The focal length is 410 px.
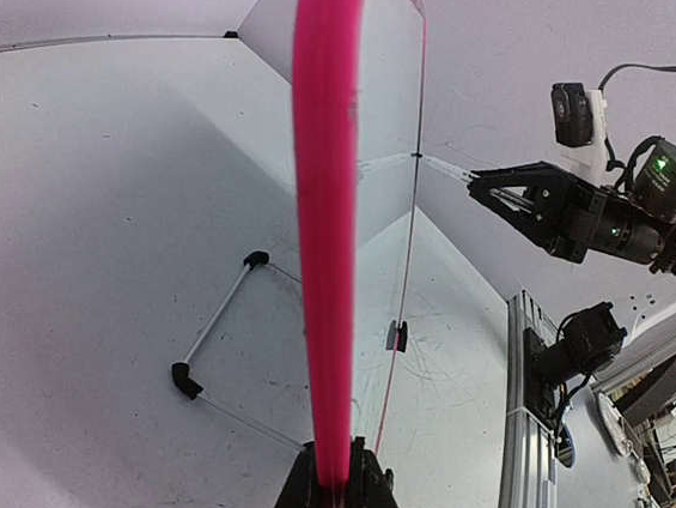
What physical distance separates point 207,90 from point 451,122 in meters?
0.40

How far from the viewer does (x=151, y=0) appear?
458 millimetres

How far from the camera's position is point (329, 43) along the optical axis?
40 millimetres

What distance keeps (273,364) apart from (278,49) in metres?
0.61

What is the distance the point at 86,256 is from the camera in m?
0.25

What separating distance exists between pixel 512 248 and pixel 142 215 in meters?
0.61

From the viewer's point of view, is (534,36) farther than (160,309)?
Yes

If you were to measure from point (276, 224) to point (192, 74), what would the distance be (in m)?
0.26

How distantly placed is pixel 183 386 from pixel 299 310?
0.14m

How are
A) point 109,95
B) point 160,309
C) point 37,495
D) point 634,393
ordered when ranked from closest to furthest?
point 37,495 → point 160,309 → point 109,95 → point 634,393

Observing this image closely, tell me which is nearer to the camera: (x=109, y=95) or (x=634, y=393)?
(x=109, y=95)

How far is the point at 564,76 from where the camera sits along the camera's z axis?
54.6cm

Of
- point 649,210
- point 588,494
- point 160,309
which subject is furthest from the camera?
point 588,494

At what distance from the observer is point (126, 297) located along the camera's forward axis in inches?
9.93

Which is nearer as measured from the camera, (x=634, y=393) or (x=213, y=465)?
(x=213, y=465)

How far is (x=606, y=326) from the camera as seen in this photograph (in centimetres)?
48.8

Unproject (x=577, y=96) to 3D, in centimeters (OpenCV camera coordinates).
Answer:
(19.3, -12.7, 27.3)

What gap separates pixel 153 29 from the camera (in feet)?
1.68

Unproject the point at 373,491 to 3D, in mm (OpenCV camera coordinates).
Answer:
(7, 46, 70)

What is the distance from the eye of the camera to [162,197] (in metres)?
0.33

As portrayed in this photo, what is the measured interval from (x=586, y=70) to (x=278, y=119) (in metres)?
0.50

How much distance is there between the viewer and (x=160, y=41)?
0.49 metres

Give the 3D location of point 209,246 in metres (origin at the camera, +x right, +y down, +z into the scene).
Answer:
(-0.108, -0.007, 0.334)
